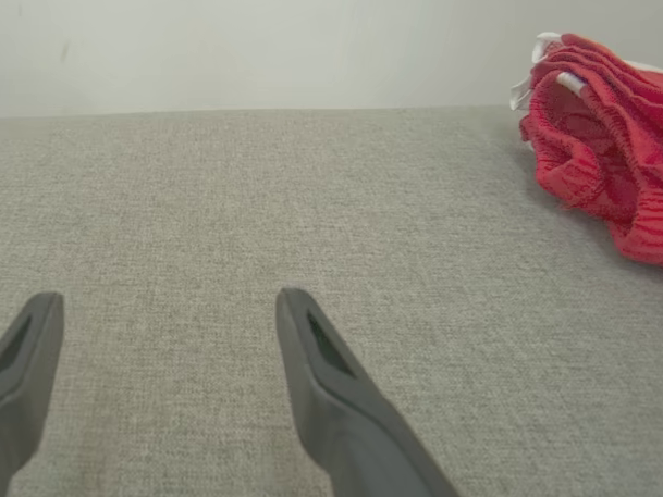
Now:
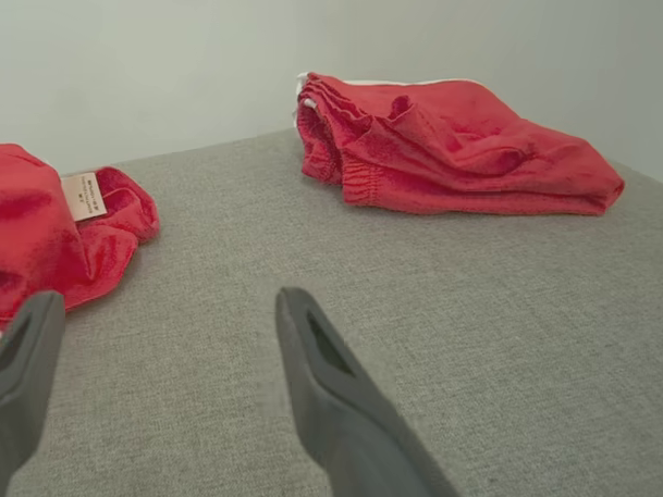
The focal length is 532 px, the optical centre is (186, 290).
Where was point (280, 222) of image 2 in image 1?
[508, 260]
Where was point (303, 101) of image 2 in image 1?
[552, 74]
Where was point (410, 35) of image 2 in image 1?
[640, 12]
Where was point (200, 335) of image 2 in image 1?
hidden
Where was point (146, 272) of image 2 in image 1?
hidden
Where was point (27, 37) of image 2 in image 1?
out of view
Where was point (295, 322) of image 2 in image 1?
on the gripper
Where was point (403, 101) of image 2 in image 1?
out of view
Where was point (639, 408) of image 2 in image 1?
out of view
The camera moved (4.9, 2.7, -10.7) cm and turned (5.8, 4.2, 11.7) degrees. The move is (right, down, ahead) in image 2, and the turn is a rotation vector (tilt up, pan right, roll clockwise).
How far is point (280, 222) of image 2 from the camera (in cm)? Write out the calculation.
In image 1: (508, 260)
Lens distortion: small
With the camera's turn undone = (508, 260) rotated by (-5.8, -4.2, -11.7) degrees = (449, 256)
Disparity in x = 449 − 280 = 169 px
Pixels from centre = 449 − 186 = 263 px
Depth = (focal length × move right − pixels from centre × move ahead) / disparity = (532 × 4.9 − 263 × (-10.7)) / 169 = (2606.8 − (-2814.1)) / 169 = 5420.9 / 169 = 32.1 cm
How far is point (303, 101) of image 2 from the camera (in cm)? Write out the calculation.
In image 1: (552, 74)
Lens distortion: too large to triangulate
Depth ≈ 37.1 cm
